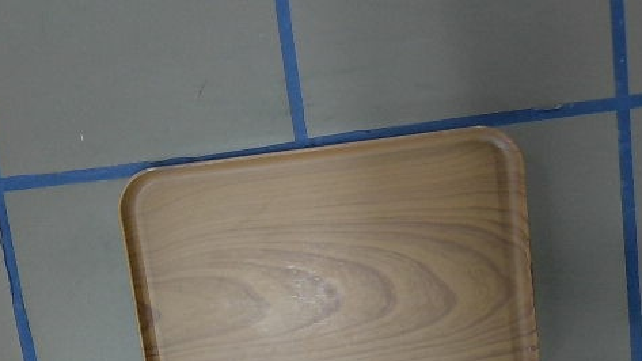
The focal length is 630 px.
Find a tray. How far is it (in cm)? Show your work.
Location: (340, 285)
Opposite edges: (137, 313), (529, 264)
Size in pixels = √((529 − 137)² + (313 − 264)²) = 395 px
Physical size ≈ 30.9 cm
Distance = focal length × physical size / size in pixels = 630 × 30.9 / 395 = 49.3 cm
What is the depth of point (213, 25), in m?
0.466
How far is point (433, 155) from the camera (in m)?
0.475
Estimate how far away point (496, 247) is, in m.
0.484
